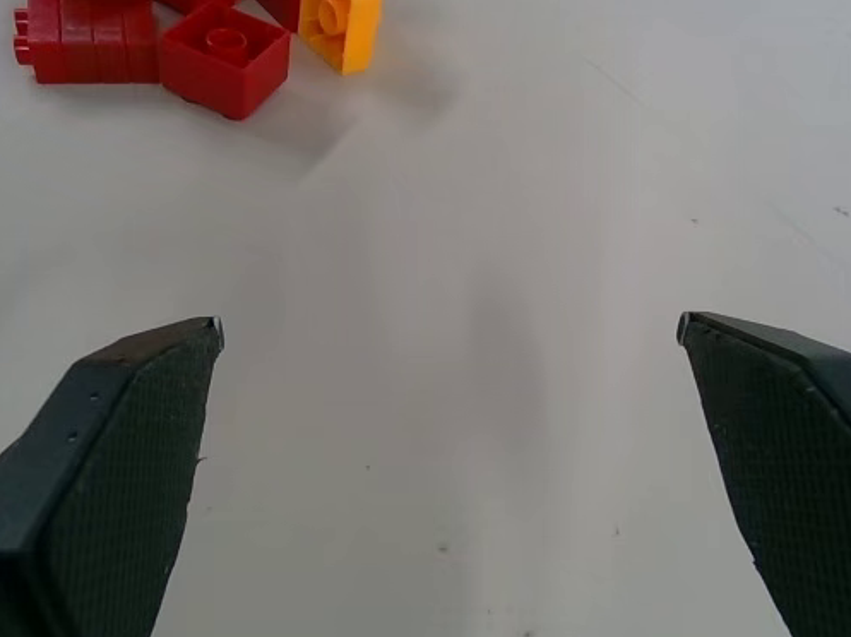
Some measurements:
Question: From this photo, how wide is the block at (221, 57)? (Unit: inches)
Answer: 1.5 in

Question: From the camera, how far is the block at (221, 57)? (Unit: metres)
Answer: 0.207 m

